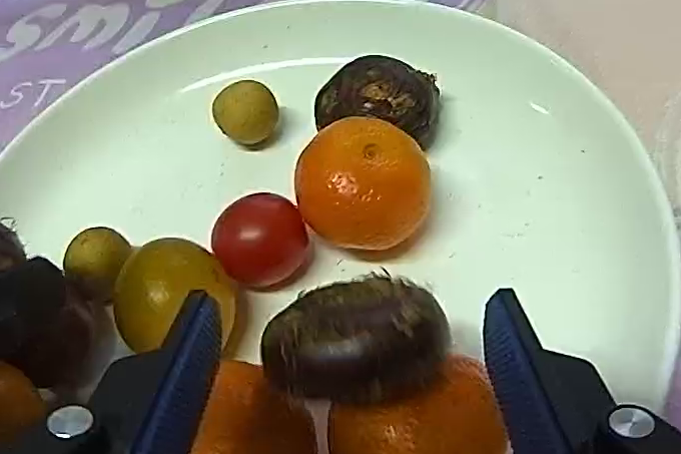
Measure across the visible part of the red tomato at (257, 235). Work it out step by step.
True span ~ 2.9 cm
Edge pixels: (235, 200), (286, 279)
Apparent span = sqrt((286 - 235)**2 + (279 - 200)**2) = 94 px
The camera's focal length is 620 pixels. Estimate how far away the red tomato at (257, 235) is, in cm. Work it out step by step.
Depth = focal length * true span / apparent span = 620 * 2.9 / 94 = 19.1 cm
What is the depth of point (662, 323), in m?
0.14
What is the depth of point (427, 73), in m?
0.23
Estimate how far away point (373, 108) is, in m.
0.22
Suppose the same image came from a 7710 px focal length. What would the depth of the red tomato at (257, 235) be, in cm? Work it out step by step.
Depth = focal length * true span / apparent span = 7710 * 2.9 / 94 = 237.9 cm
